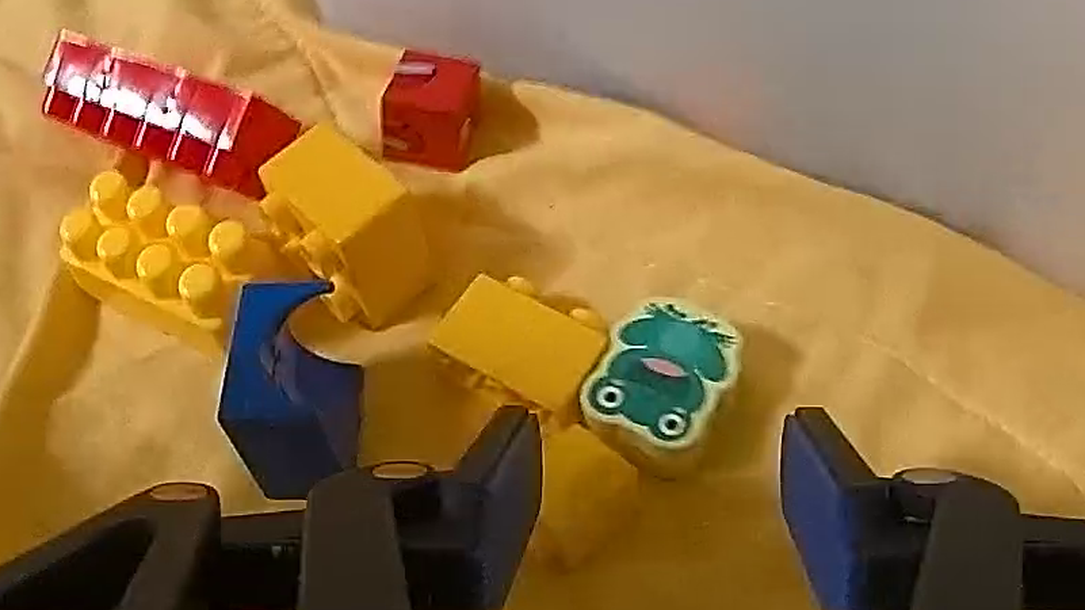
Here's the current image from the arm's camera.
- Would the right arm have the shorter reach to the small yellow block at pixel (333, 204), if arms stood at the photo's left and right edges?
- No.
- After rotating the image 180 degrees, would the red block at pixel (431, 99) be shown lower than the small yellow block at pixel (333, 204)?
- Yes.
